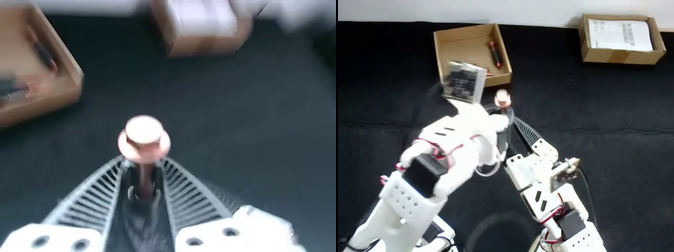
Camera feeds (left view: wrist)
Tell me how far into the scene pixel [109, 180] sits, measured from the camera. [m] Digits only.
0.098
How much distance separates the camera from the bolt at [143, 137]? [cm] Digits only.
10.1
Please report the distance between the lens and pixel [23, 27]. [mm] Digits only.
323
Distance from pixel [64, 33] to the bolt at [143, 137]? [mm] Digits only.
310
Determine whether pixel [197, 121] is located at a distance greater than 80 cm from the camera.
nope
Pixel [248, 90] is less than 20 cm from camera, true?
nope
